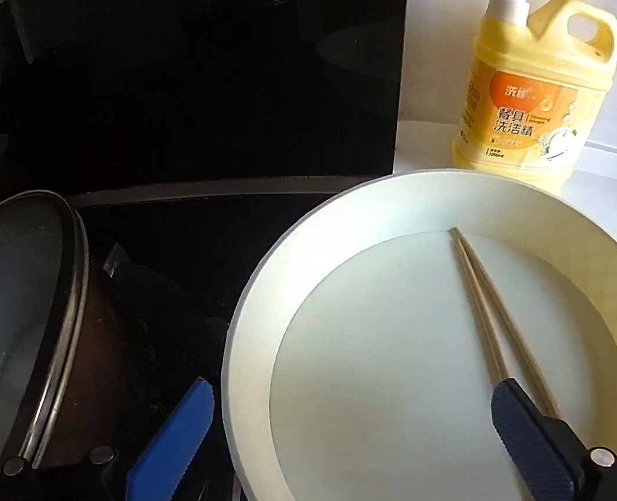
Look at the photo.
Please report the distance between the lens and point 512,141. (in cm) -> 28 centimeters
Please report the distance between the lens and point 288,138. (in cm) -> 33 centimeters
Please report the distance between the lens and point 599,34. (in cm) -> 20 centimeters
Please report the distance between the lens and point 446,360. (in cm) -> 21 centimeters
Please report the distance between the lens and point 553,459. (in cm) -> 6 centimeters
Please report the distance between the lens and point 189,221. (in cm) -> 36 centimeters
